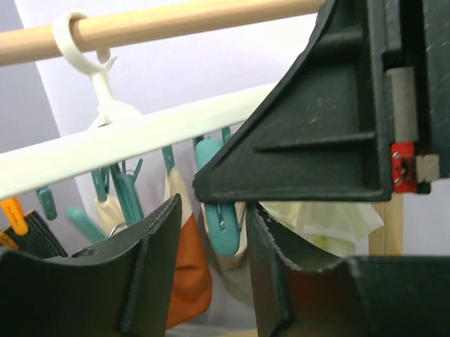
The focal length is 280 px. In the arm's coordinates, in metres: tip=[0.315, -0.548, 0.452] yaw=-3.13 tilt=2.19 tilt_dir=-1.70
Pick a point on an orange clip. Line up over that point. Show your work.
Orange clip: at (11, 206)
Spot straight below the gripper: (212, 202)
Gap right in the image ≈ -0.285 m
Gap up in the image ≈ 0.191 m
Image right, in the arm's axes = (cos(yaw), sin(yaw)) = (cos(-3.13), sin(-3.13)) = (-1.000, -0.012)
Image up, in the arm's axes = (-sin(yaw), cos(yaw)) = (0.012, -1.000)
Move = gap right × image right + gap up × image up = -0.285 × (-1.000, -0.012) + 0.191 × (0.012, -1.000) = (0.287, -0.188) m
New position = tip + move = (0.315, -0.548) + (0.287, -0.188) = (0.602, -0.736) m
Length of the move = √(0.287² + (-0.188)²) = 0.343 m
Lined up already (within 0.02 m)? 0.343 ≥ 0.02, so no
